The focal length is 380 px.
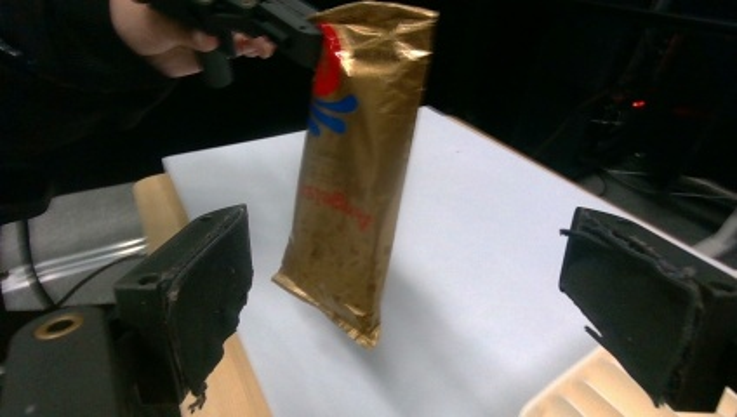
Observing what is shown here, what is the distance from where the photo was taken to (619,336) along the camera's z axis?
76 millimetres

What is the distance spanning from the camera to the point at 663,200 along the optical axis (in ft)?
5.46

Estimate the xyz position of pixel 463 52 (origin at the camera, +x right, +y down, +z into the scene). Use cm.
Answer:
(38.1, -62.0, 148.7)

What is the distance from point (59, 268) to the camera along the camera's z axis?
1214 mm

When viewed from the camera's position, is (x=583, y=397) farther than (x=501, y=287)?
No

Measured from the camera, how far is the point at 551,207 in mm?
504

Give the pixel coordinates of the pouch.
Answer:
[364,165]

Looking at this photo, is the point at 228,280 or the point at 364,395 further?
the point at 364,395

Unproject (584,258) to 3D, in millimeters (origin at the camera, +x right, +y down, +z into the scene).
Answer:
(50, 11, 86)

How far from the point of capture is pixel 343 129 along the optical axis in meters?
0.19

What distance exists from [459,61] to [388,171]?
1.50 m

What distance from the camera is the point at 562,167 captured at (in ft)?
5.33

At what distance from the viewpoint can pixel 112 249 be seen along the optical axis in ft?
4.23

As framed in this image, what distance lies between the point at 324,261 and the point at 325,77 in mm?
102

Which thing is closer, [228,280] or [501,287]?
[228,280]

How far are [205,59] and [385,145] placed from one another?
0.19m

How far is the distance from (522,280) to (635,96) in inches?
73.05

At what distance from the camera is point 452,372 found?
0.31m
